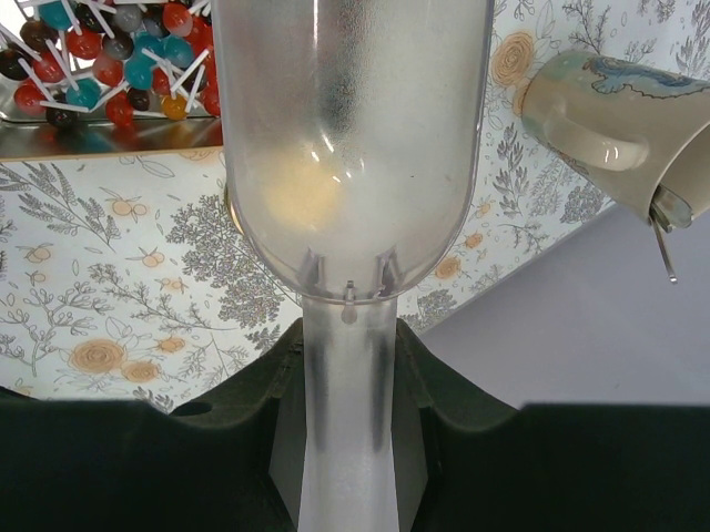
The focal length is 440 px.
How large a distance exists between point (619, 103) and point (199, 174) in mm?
282

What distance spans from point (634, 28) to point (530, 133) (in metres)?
0.116

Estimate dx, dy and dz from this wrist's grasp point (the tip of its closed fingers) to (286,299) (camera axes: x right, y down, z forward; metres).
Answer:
(-0.061, 0.007, 0.247)

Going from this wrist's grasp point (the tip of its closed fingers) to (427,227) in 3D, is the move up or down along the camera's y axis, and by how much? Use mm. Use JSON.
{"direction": "up", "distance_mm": 29}

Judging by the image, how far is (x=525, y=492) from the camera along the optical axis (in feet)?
0.117

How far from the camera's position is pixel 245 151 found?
95mm

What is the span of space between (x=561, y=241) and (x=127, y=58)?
0.475m

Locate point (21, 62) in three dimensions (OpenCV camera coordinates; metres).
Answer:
(-0.153, -0.095, 0.197)

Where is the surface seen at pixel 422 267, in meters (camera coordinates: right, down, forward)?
(0.016, -0.001, 0.106)

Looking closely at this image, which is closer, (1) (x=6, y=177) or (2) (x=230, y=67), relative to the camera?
(2) (x=230, y=67)

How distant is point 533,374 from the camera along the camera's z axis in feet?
1.566

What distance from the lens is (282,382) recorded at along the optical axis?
88 mm

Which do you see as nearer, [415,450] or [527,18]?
[415,450]

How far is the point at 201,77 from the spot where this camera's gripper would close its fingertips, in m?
0.174

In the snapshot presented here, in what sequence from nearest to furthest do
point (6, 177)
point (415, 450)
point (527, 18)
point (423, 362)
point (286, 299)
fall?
point (415, 450) < point (423, 362) < point (6, 177) < point (527, 18) < point (286, 299)

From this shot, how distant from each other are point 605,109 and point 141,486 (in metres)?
0.337

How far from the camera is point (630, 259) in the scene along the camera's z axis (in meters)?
0.508

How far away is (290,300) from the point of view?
399 millimetres

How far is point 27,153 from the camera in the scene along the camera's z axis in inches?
8.01

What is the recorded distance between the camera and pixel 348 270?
3.97 inches

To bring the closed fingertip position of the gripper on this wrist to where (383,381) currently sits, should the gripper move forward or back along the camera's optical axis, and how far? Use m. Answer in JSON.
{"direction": "back", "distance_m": 0.031}

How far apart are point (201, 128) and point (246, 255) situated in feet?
0.394

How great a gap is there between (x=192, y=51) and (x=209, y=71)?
0.014 m

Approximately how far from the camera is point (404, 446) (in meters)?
0.088

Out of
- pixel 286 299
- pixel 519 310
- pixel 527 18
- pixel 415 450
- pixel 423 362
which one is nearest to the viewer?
pixel 415 450

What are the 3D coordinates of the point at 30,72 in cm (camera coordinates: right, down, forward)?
(-15.2, -9.3, 20.2)
